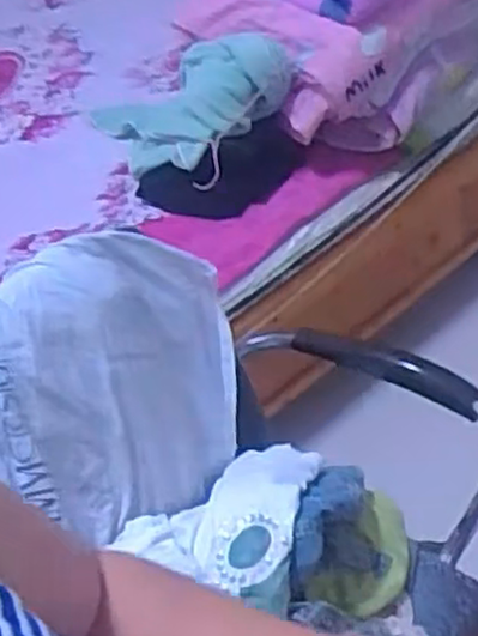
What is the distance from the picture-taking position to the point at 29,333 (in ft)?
3.096

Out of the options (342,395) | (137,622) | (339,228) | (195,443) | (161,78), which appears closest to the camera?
(137,622)

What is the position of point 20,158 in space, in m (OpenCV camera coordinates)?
(-0.495, -0.365, 2.070)

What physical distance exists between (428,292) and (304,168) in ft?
1.481

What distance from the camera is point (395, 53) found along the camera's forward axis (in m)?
1.606

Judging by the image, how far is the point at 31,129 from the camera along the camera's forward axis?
2119mm

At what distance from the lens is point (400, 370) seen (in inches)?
41.19

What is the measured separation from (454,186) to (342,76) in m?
0.438

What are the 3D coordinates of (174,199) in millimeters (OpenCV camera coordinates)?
(-123, -230, 1715)

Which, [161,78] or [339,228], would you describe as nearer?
[339,228]

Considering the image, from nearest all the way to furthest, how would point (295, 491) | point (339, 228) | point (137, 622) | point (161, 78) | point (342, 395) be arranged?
1. point (137, 622)
2. point (295, 491)
3. point (339, 228)
4. point (342, 395)
5. point (161, 78)

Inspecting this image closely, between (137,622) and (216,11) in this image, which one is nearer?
(137,622)

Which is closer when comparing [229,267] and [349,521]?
[349,521]

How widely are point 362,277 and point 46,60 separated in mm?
1197

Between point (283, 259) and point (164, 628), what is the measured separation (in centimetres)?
127.3

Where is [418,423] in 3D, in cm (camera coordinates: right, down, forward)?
(42.2, 24.8, 201.6)

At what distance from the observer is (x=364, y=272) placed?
174.7 centimetres

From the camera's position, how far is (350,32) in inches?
62.32

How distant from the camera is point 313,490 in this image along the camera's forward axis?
1041mm

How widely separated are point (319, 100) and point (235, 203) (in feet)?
0.794

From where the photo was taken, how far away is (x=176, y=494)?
102.0 centimetres

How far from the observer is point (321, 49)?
1.592 m

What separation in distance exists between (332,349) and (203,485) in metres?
0.231
